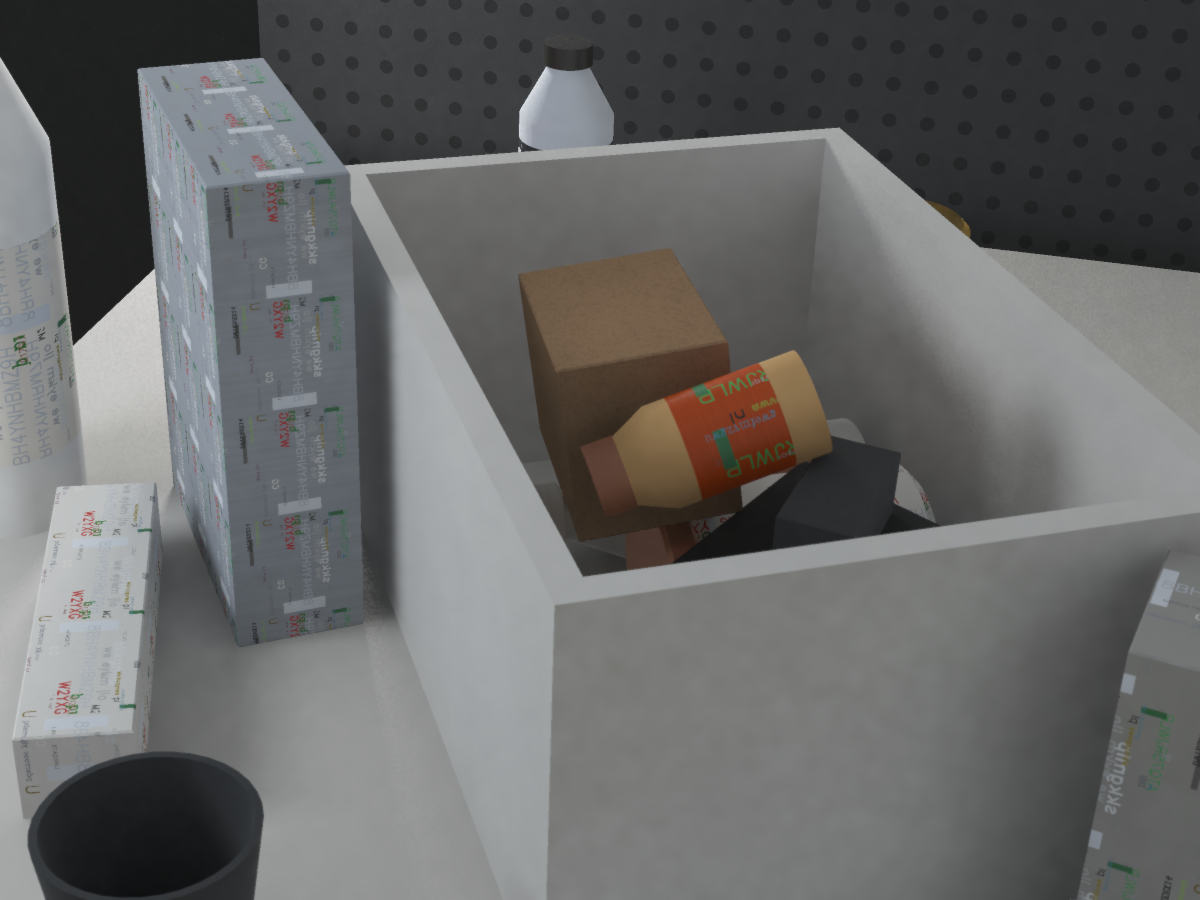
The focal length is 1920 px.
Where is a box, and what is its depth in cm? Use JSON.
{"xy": [257, 343], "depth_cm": 78.8}
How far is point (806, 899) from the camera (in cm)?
68.9
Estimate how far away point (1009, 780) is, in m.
0.691
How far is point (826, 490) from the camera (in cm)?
74.0
